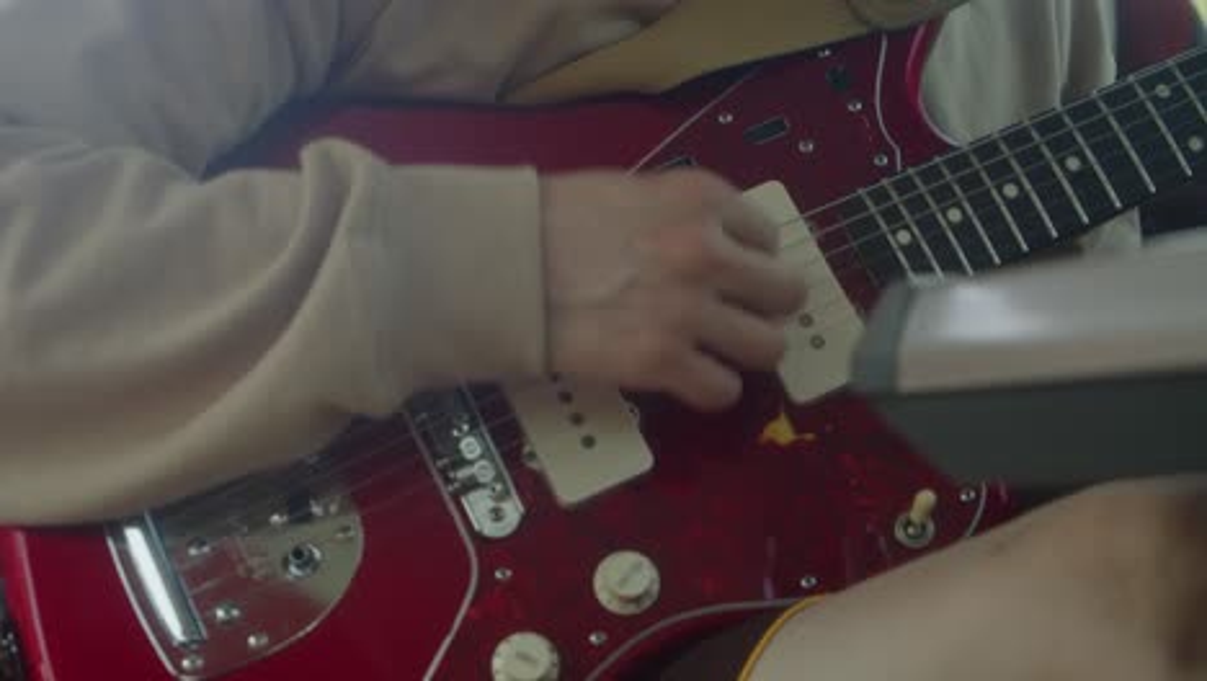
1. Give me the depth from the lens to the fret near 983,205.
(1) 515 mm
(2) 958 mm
(2) 958 mm
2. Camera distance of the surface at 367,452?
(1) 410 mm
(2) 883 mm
(2) 883 mm
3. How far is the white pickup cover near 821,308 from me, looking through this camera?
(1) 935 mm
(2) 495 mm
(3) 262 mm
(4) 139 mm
(1) 935 mm
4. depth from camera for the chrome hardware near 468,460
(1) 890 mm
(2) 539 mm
(1) 890 mm
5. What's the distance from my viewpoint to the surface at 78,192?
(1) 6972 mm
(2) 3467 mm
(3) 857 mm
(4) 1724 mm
(3) 857 mm
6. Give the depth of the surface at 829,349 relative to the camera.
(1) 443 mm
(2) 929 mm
(2) 929 mm
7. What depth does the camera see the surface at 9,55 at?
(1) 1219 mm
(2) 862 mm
(2) 862 mm
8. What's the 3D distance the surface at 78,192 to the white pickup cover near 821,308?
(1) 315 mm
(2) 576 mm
(1) 315 mm
